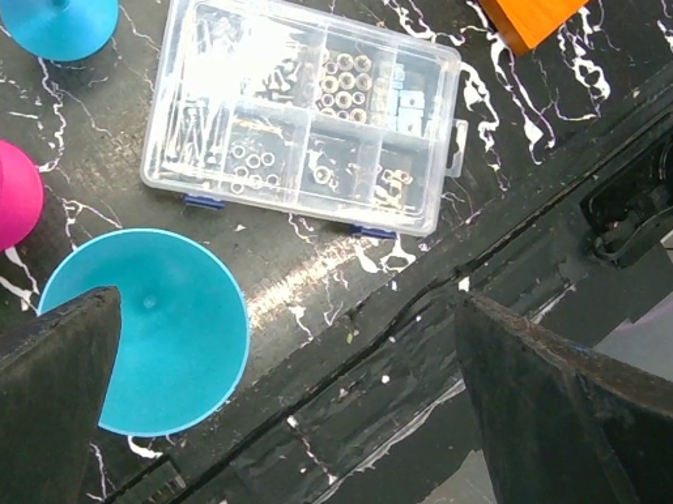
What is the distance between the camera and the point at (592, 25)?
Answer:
About 488 millimetres
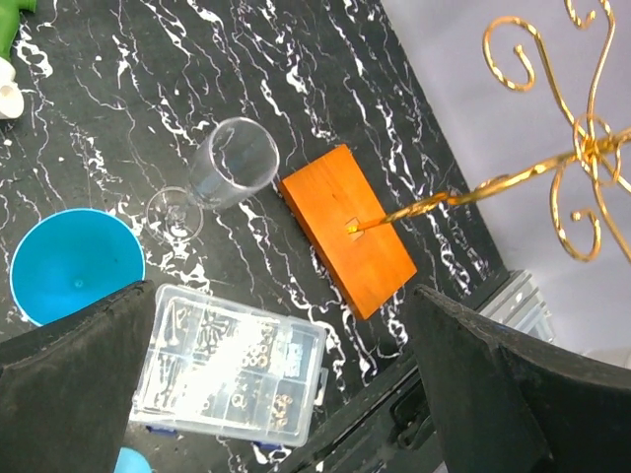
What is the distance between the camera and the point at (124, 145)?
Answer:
About 458 millimetres
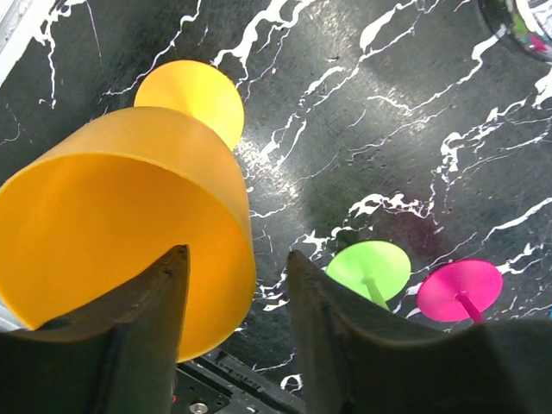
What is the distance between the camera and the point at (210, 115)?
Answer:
About 250 millimetres
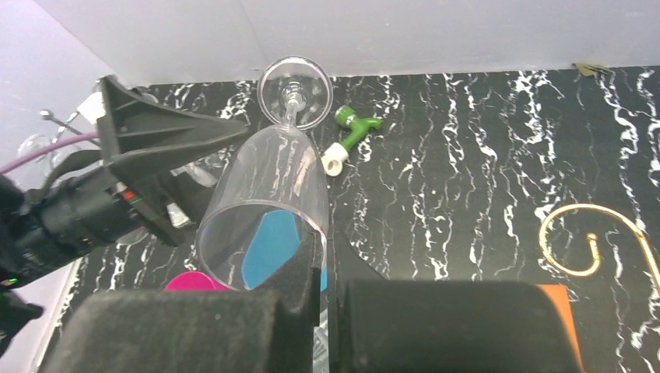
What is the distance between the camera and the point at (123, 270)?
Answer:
About 659 millimetres
